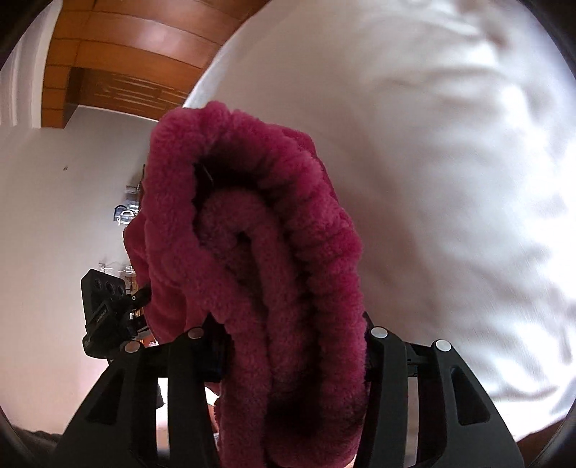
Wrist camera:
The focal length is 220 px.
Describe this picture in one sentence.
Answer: A black gripper is close to a bunched-up, dark crimson piece of fabric, with a large white cloth-like surface beside it and a blurry background on the left.
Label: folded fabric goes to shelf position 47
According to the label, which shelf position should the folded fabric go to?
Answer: Position 47
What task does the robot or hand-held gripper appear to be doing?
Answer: Handling a piece of fabric
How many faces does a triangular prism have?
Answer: Five
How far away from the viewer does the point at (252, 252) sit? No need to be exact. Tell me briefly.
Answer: Depth: 73 mm.
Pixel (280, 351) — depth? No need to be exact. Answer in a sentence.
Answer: I'd estimate 69 mm.
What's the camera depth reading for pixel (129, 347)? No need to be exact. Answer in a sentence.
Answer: Pixel (129, 347) sits about 64 mm away.
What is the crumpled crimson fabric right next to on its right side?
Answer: A large white cloth-like surface
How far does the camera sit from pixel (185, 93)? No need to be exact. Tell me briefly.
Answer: Approximately 2447 mm.
